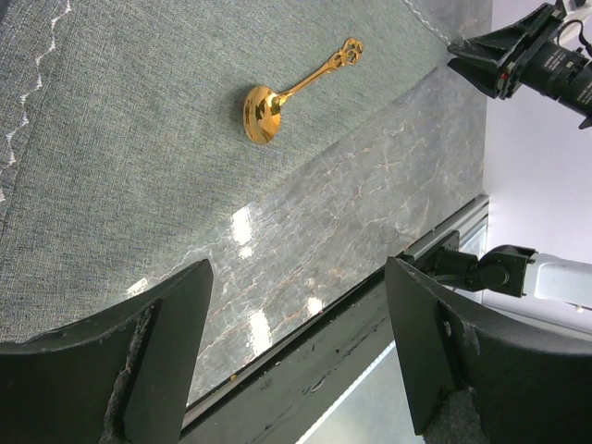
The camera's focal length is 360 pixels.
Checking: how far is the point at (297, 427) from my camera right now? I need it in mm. 411
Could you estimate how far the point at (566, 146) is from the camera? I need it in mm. 703
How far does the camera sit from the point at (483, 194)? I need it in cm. 81.2
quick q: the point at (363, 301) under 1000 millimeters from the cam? Yes
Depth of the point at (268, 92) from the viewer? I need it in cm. 28.6
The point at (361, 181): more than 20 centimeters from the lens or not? Yes
